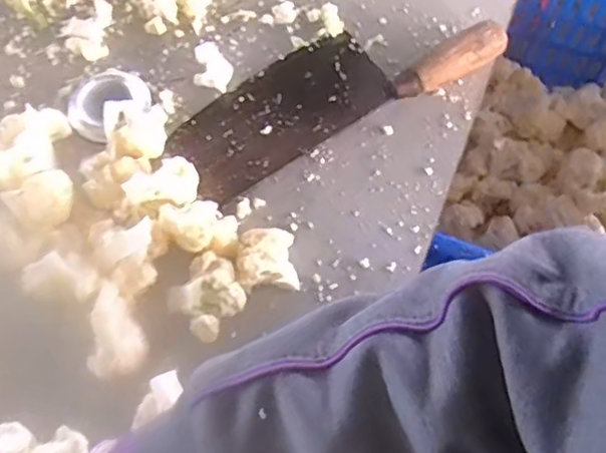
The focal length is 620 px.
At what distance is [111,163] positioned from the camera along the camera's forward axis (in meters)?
0.437

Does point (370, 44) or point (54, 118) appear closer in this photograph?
point (54, 118)

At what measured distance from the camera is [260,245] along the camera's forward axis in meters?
0.412

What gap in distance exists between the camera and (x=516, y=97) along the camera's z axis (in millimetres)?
690

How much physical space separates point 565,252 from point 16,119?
38.1 cm

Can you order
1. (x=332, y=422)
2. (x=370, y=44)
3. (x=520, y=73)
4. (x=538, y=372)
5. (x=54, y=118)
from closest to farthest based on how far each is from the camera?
(x=538, y=372) → (x=332, y=422) → (x=54, y=118) → (x=370, y=44) → (x=520, y=73)

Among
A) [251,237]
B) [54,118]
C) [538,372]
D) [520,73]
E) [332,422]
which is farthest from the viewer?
[520,73]

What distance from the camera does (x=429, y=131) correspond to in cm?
47.5

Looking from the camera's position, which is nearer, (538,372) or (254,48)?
(538,372)

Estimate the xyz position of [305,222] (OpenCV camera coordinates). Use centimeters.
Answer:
(0.2, -0.3, 44.4)

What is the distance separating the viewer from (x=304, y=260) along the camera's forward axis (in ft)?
1.413

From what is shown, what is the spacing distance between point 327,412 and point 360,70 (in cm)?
31.5

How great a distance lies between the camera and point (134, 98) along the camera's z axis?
47.9 centimetres

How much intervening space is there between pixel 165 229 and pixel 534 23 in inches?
19.27

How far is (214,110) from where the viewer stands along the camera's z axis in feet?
1.571

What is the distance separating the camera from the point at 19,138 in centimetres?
43.6

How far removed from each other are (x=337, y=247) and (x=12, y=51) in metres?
0.320

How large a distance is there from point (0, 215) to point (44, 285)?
0.070 metres

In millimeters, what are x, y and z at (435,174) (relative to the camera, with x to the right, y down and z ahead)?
(98, -38, 458)

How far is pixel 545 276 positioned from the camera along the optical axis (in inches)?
8.91

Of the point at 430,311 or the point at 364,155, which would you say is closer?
the point at 430,311

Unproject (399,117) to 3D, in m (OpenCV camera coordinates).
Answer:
(0.075, -0.084, 0.479)

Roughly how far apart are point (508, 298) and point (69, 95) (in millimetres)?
398
